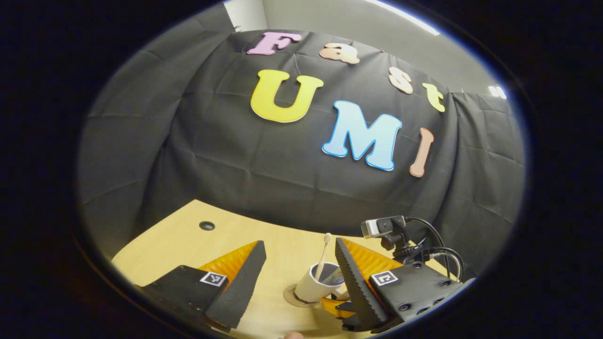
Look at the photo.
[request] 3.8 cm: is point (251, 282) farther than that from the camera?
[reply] Yes.
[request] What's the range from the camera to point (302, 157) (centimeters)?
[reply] 74.3 cm.
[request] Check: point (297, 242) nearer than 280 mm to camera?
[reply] No.
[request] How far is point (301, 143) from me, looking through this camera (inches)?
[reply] 28.8 in.
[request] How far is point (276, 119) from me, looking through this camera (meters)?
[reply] 0.706 m.
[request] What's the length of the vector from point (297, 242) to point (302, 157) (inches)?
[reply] 17.6 in.
